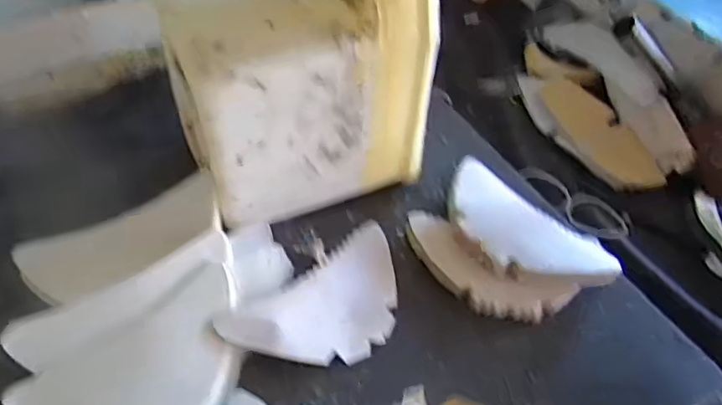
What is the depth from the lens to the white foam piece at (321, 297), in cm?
40.6
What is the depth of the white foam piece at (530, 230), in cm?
45.5
